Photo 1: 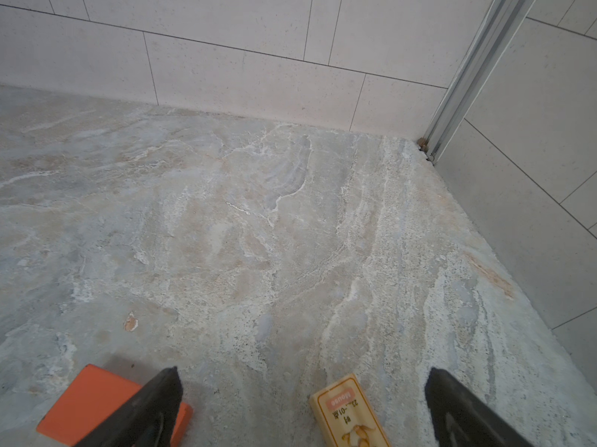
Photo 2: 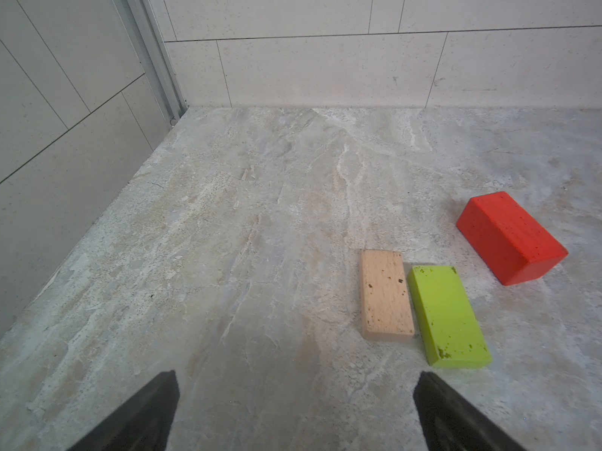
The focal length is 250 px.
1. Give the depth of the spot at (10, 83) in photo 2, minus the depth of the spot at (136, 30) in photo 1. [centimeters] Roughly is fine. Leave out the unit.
-11
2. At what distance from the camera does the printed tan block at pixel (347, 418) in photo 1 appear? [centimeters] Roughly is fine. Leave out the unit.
13
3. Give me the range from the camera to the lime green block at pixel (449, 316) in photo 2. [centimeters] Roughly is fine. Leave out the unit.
16
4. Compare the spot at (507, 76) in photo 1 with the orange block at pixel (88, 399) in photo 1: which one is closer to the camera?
orange block at pixel (88, 399) in photo 1
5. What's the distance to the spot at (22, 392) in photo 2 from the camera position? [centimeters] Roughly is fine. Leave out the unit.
15
